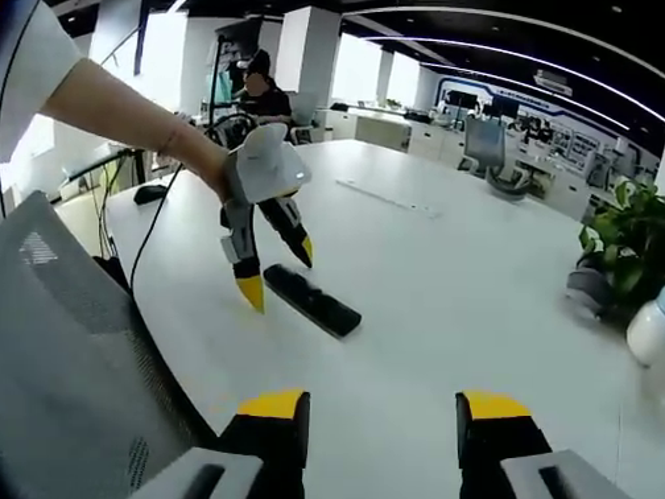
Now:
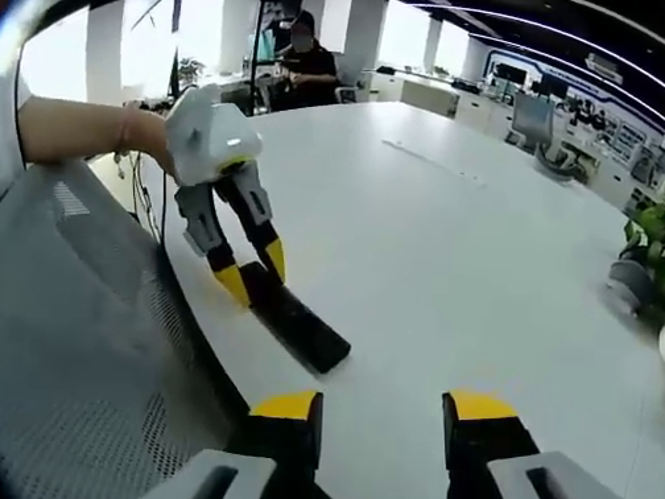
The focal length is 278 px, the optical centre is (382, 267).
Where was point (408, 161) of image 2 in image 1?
[361, 199]
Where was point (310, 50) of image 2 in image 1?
[265, 92]
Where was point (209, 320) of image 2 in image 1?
[181, 365]
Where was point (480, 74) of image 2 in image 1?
[432, 103]
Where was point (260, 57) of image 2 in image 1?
[217, 100]
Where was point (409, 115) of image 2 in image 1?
[363, 152]
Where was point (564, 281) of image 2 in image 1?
[522, 297]
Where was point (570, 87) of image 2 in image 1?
[521, 106]
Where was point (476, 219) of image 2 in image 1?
[430, 249]
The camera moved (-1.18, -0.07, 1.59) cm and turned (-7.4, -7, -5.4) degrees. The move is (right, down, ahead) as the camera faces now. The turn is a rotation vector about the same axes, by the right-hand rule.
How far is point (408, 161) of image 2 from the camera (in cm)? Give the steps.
In image 1: (361, 199)
Lens distortion: small
With the camera's turn undone = (361, 199) rotated by (7.4, 7, 5.4) degrees = (403, 159)
Parallax in x = 403 - 408 = -5 px, too small to triangulate
Depth ≈ 60.6 cm
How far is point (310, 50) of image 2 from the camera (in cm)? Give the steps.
In image 1: (265, 92)
Lens distortion: too large to triangulate
Depth ≈ 171.8 cm
